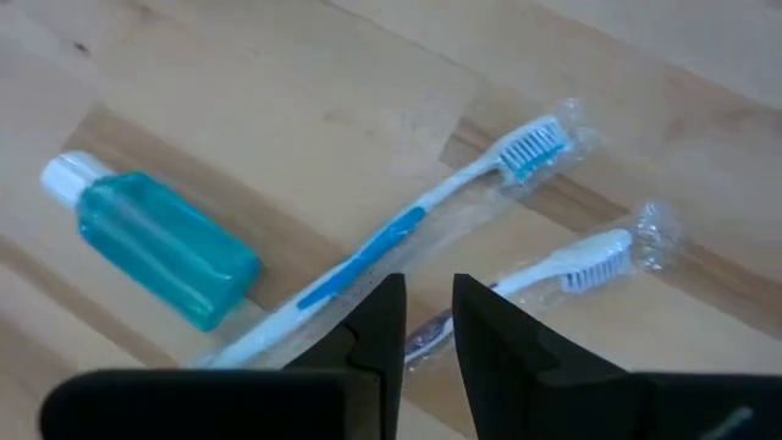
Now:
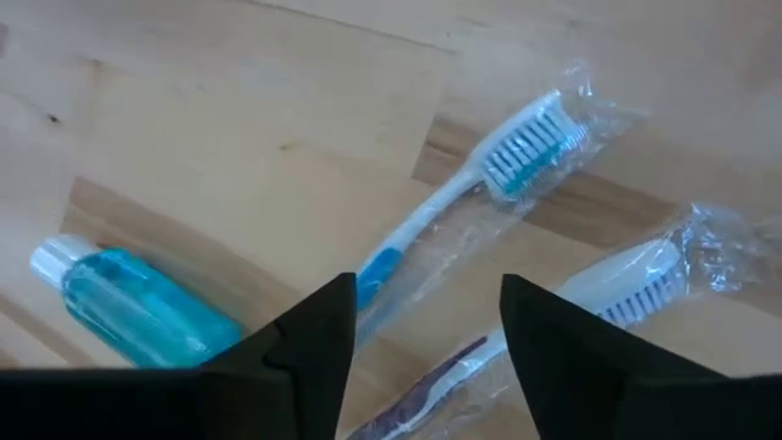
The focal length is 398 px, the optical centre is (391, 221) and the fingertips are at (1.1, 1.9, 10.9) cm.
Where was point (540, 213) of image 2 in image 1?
[531, 200]
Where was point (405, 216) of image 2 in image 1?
[433, 184]
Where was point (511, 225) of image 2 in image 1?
[509, 205]
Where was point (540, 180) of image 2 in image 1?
[536, 175]
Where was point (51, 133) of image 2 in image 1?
[74, 60]
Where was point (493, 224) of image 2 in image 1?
[498, 202]
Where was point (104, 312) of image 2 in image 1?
[122, 233]
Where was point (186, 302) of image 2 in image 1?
[213, 234]
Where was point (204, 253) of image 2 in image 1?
[229, 195]
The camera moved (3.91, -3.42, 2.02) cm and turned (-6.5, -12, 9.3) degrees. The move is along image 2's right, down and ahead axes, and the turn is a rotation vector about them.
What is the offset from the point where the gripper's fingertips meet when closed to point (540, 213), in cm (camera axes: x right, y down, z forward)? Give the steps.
Same point in image 1: (531, 200)
Lens distortion: small
Without the rotation = (531, 200) rotated by (6.5, 12, -9.3) degrees = (627, 117)
Disparity in y = 117 - 213 = -96 px
Pixels from centre = 117 - 221 = -104 px
Depth = (focal length * move down - pixels from centre * move ahead) / disparity = (398 * (-3.42) - (-104) * 2.02) / (-96) = (-1361.16 - (-210.08)) / (-96) = -1151.08 / (-96) = 12.0 cm
Right of the camera = (x - centre x) * depth / focal length = (540 - 391) * 12.0 / 398 = 4.5 cm
Down from the camera = (y - centre y) * depth / focal length = (213 - 221) * 12.0 / 398 = -0.2 cm
Offset = (right, down, depth) - fingertips = (4.5, -0.2, 12.0) - (1.1, 1.9, 10.9) = (3.4, -2.1, 1.1) cm
Between the fingers? no
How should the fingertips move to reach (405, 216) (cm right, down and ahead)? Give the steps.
Same point in image 1: (433, 184)
Lens distortion: small
Without the rotation = (433, 184) rotated by (6.5, 12, -9.3) degrees = (511, 121)
Disparity in x = 511 - 405 = 106 px
Pixels from centre = 511 - 391 = 120 px
Depth = (focal length * move right - pixels from centre * move ahead) / disparity = (398 * 3.91 - 120 * 2.02) / 106 = (1556.18 - 242.4) / 106 = 1313.78 / 106 = 12.4 cm
Right of the camera = (x - centre x) * depth / focal length = (405 - 391) * 12.4 / 398 = 0.4 cm
Down from the camera = (y - centre y) * depth / focal length = (216 - 221) * 12.4 / 398 = -0.2 cm
Offset = (right, down, depth) - fingertips = (0.4, -0.2, 12.4) - (1.1, 1.9, 10.9) = (-0.7, -2.1, 1.5) cm
Between the fingers? no
